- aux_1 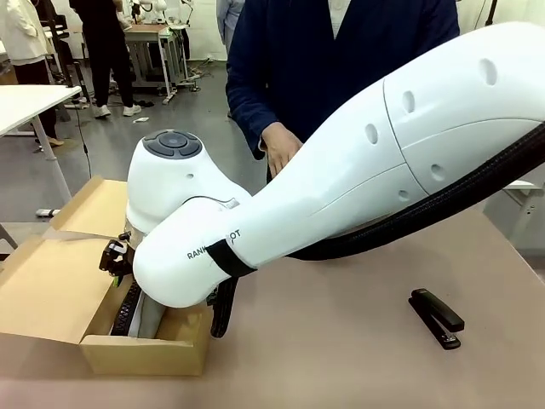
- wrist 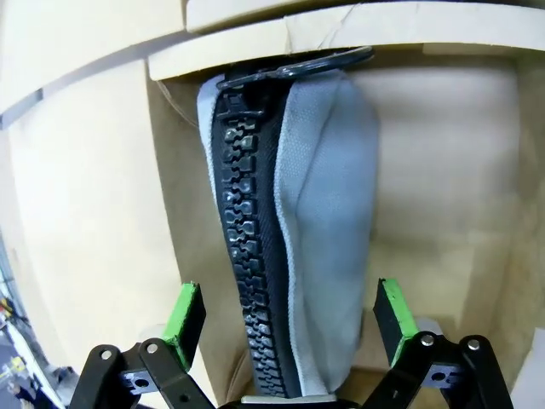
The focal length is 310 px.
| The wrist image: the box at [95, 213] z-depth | 6.4 in |
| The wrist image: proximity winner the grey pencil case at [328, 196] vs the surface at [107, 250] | the grey pencil case at [328, 196] |
